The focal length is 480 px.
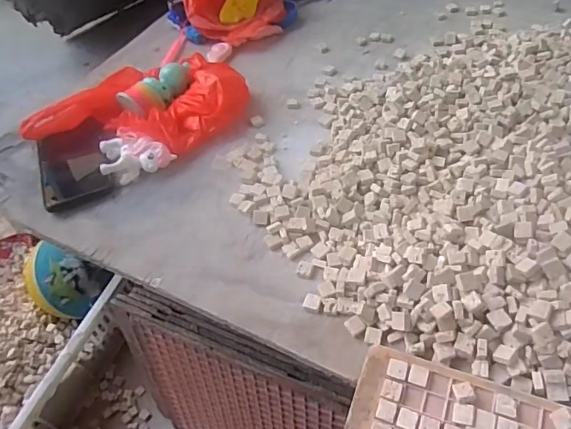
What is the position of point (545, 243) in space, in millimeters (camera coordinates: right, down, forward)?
(231, 26, 419)

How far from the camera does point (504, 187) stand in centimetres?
47.7

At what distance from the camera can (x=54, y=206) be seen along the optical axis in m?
0.60

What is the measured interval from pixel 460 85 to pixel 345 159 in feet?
0.61

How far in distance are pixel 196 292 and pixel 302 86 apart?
354 millimetres

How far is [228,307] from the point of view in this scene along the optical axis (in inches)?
19.62

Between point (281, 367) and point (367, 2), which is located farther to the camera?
point (367, 2)

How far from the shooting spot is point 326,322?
0.46 meters

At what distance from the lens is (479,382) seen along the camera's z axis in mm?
393

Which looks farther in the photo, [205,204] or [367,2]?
[367,2]

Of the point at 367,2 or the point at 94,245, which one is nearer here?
the point at 94,245

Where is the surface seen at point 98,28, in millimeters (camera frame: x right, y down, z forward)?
(-760, -762, 1985)

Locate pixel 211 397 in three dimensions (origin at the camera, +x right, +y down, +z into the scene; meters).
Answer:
(-0.111, 0.276, 0.755)

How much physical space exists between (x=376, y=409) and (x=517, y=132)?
33.6 centimetres

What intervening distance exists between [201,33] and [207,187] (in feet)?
1.15

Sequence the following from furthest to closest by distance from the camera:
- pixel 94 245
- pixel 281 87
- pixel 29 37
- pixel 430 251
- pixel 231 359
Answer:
1. pixel 29 37
2. pixel 281 87
3. pixel 231 359
4. pixel 94 245
5. pixel 430 251

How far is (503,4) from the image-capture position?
0.78 m

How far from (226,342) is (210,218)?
183 millimetres

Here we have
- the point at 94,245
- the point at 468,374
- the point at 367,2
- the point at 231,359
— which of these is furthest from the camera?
the point at 367,2

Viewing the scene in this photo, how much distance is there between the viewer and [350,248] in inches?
19.40

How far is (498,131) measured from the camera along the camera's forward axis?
53.8 centimetres

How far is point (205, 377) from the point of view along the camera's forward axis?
716mm

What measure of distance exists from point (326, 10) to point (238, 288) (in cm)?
55.9
